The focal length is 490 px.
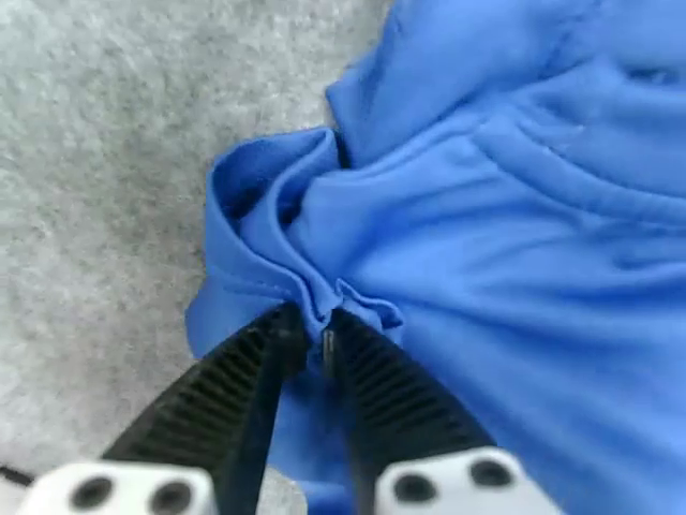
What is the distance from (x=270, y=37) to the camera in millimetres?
102

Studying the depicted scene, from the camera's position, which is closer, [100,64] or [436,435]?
[436,435]

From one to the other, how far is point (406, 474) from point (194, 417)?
0.133 ft

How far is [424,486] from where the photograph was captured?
0.076 meters

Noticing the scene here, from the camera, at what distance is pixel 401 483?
0.250 ft

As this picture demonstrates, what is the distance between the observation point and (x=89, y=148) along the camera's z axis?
0.121 meters

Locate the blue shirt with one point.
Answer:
(482, 215)

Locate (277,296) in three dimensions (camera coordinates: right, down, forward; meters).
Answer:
(-0.016, 0.012, 0.131)

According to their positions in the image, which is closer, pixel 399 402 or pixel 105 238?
pixel 399 402

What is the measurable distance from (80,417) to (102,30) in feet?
0.490

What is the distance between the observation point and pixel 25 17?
10.3 cm

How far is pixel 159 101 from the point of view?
11.1cm

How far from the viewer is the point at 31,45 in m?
0.107

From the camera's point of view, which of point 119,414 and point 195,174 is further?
point 119,414

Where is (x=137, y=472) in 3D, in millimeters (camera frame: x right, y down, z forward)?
(-30, 34, 75)

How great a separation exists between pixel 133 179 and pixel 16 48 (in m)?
0.037

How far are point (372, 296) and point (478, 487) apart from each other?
0.209ft

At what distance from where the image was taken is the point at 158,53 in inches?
4.15
